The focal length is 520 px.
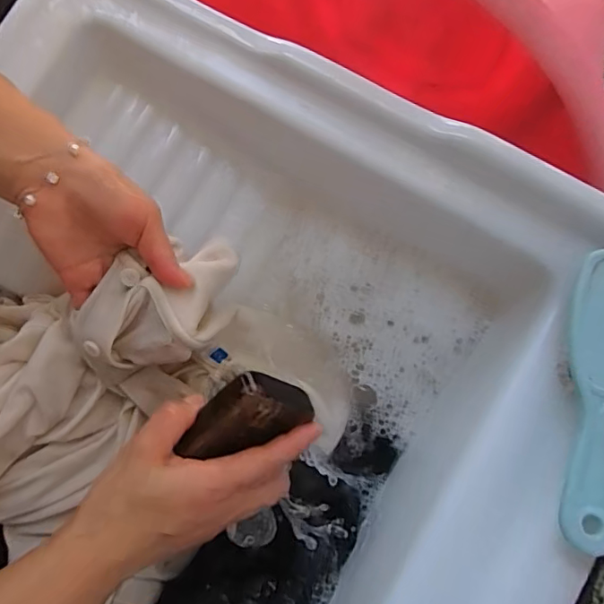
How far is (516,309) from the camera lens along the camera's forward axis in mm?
396

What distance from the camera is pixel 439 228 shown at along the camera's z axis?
14.84 inches

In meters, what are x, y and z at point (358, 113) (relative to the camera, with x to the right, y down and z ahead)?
(0.038, -0.128, 0.350)

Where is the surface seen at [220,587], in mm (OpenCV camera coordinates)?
(-60, 208, 389)

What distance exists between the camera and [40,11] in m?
0.362

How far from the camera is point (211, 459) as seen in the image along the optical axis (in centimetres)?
31.1

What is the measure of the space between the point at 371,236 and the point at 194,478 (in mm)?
226

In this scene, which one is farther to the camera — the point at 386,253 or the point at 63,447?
the point at 386,253

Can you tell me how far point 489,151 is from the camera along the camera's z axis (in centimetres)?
33.5

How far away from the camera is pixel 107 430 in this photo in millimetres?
388

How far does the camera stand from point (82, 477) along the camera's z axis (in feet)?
1.245

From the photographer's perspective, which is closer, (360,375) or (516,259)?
(516,259)

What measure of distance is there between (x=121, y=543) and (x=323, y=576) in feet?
0.587

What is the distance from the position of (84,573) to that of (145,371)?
146mm

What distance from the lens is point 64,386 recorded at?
1.166ft

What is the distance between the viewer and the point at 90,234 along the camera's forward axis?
1.047 ft

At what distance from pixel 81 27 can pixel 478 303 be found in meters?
0.366

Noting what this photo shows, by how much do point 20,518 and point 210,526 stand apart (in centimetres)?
15.8

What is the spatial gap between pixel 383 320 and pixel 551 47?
0.728 feet

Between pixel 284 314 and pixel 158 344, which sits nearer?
pixel 158 344

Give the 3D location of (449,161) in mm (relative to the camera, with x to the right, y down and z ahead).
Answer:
(97, -93, 344)
